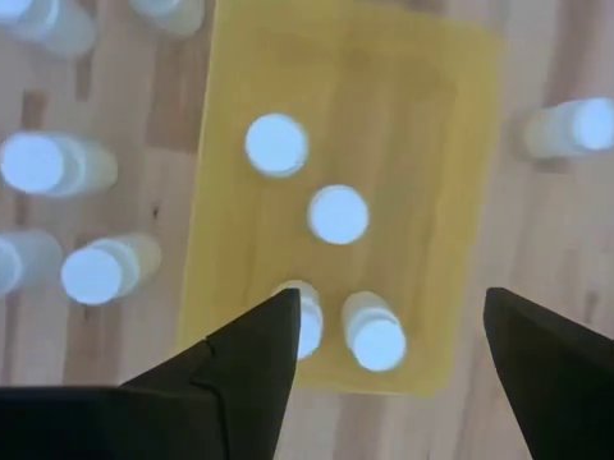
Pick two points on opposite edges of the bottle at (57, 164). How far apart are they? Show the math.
True size: about 3.8 cm
Edge pixels: (57, 133), (57, 196)
Size in pixels = 196 - 133 = 63 px
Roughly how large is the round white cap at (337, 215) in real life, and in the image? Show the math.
True size: about 3.7 cm
Edge pixels: (308, 215), (367, 215)
Size in pixels = 367 - 308 = 59 px
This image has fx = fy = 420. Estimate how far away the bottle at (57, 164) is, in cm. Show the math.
Depth = focal length * true size / size in pixels = 420 * 3.8 / 63 = 25.3 cm
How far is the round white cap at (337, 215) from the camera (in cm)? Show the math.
Depth = focal length * true size / size in pixels = 420 * 3.7 / 59 = 26.3 cm
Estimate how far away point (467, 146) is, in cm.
34.1
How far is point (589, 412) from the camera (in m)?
0.067
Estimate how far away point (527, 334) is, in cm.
8.4
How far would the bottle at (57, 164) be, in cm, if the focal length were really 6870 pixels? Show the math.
Depth = focal length * true size / size in pixels = 6870 * 3.8 / 63 = 414.4 cm
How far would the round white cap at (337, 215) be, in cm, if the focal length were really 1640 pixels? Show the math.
Depth = focal length * true size / size in pixels = 1640 * 3.7 / 59 = 102.8 cm
